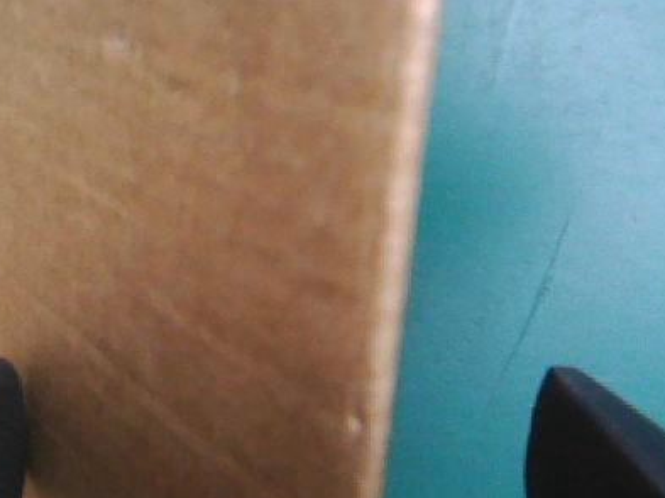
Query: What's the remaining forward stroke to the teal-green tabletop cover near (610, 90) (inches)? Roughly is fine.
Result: 2 in more.
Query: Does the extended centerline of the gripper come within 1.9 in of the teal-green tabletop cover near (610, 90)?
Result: No.
